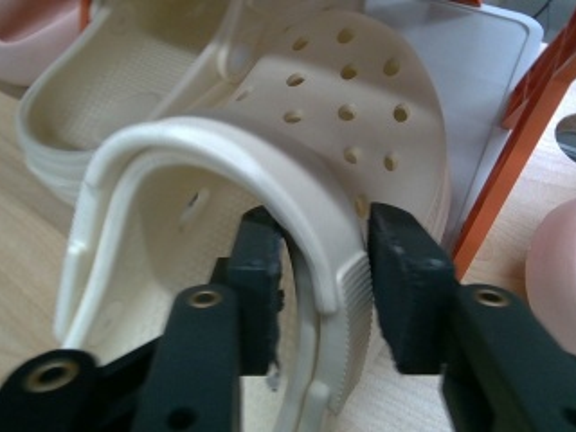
- If you stretched a string from the surface at (53, 36) straight to the orange frame bar at pixel (542, 126), how long would it be? Roughly is fine.
- approximately 279 millimetres
- the depth at the orange frame bar at pixel (542, 126)? Roughly is fine.
- approximately 148 millimetres
- whether the surface at (141, 132) is farther from the viewer than the surface at (256, 74)
Write 1 for yes and 0 for no.
- 0
- Which one is closer up, the surface at (53, 36) or the surface at (162, 200)?
- the surface at (162, 200)
- farther from camera: the surface at (332, 263) or the surface at (182, 31)?
- the surface at (182, 31)
- Need depth of the surface at (468, 162) from the camera. Roughly is fine.
- approximately 216 millimetres
